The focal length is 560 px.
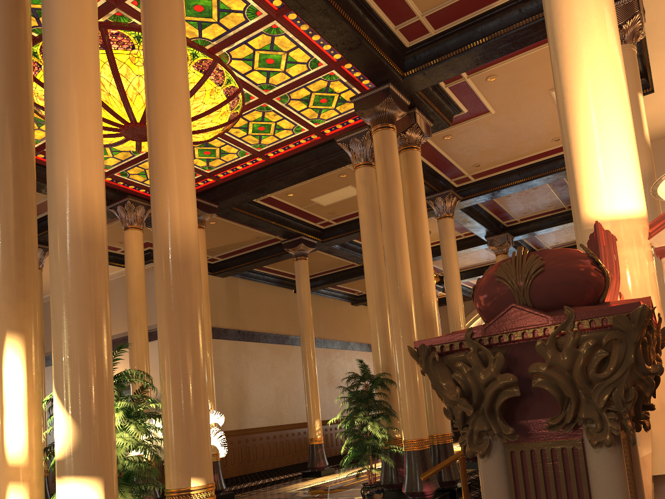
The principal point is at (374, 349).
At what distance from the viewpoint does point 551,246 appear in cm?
1872

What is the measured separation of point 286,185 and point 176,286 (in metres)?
7.16

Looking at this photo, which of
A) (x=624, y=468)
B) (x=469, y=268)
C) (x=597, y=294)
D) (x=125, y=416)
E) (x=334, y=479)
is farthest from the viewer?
(x=469, y=268)

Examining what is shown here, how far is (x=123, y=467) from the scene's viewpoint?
14.5 feet

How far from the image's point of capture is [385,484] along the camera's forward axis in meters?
8.60

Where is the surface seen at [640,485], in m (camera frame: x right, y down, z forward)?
(0.60, 0.30, 1.27)

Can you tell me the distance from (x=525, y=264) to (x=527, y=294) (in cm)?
6

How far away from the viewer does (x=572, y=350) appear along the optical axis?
3.38ft

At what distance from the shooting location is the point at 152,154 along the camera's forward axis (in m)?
4.47

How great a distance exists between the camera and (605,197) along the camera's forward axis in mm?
2765

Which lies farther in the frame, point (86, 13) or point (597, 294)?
point (86, 13)

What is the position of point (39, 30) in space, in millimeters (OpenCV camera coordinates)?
(-4010, -3740, 6617)

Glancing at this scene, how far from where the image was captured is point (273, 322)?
18739mm

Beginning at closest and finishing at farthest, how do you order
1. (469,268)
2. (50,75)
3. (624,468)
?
1. (624,468)
2. (50,75)
3. (469,268)

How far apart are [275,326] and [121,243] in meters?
6.00

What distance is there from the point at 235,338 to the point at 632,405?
16736mm

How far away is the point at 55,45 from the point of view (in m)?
3.78

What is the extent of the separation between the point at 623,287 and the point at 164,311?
10.6 ft

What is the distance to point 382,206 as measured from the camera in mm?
8025

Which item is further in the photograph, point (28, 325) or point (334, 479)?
point (334, 479)

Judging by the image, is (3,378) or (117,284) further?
(117,284)

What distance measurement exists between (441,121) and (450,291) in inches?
149

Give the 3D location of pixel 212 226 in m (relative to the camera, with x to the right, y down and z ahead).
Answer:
(-3.98, -2.96, 13.53)
